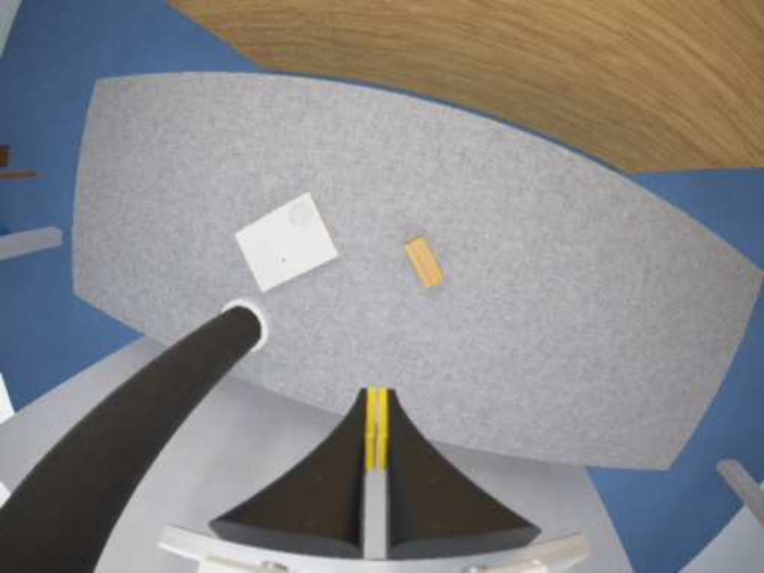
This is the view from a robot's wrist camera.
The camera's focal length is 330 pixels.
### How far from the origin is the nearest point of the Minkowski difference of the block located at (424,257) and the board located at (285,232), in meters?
0.092

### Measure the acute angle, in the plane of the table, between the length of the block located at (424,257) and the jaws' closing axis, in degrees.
60

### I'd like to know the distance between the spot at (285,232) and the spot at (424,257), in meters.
0.199

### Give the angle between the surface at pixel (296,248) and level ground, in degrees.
0

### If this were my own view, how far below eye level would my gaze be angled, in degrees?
74

